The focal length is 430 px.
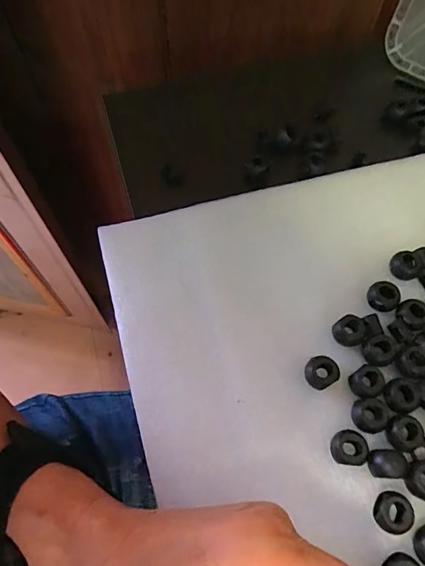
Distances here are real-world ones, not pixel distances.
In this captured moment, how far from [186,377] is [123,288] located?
65 mm

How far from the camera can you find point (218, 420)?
0.745ft

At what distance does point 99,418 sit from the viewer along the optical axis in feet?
1.347

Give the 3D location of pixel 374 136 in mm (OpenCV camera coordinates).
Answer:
(120, -109, 321)

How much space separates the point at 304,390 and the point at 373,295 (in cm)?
6.8

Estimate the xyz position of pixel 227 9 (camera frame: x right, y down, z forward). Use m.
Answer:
(0.011, -0.208, 0.329)

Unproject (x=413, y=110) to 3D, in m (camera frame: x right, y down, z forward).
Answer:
(0.150, -0.128, 0.322)

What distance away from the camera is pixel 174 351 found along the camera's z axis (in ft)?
0.796

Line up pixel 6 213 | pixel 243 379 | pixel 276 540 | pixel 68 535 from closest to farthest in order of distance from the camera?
pixel 276 540 < pixel 68 535 < pixel 243 379 < pixel 6 213

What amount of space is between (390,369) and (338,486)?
0.218ft

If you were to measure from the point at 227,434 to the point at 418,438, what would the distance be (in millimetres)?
94

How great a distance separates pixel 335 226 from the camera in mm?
268

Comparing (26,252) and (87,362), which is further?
(87,362)

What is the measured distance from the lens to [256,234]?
0.270m

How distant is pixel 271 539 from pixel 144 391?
0.356 ft

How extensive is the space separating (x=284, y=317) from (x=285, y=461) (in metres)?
0.077

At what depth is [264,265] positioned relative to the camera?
0.857 ft

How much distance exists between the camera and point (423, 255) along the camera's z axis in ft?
0.851

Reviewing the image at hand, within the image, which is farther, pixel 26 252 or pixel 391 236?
pixel 26 252

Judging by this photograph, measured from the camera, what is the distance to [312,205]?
0.901 feet

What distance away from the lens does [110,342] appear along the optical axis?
3.220 ft

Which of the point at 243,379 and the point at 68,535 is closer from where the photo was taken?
the point at 68,535

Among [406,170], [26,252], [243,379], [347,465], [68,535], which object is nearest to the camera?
[68,535]
